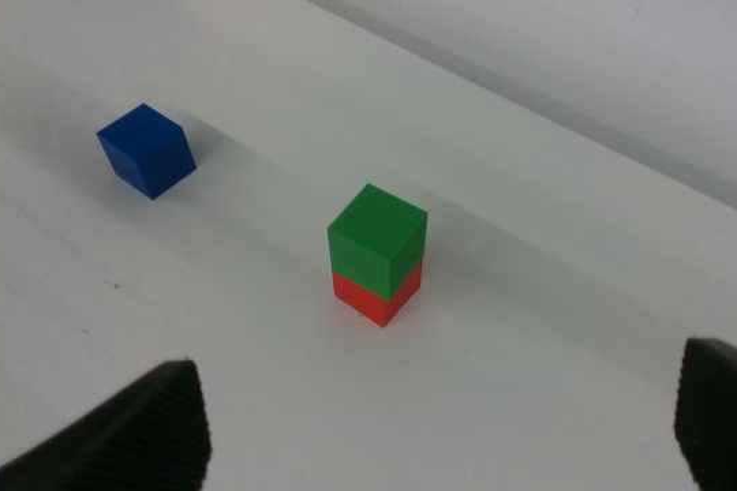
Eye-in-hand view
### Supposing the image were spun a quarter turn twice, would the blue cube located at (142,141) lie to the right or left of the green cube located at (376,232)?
right

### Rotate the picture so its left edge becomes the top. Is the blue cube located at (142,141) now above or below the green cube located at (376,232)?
above

